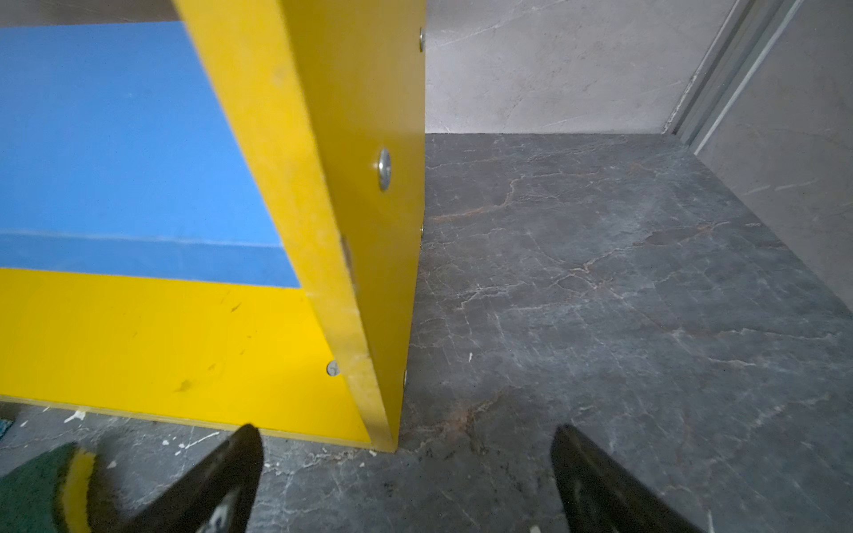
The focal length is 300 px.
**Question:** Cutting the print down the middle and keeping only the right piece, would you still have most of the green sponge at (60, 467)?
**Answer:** no

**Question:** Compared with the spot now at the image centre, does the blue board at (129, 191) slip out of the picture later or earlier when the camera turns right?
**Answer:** earlier

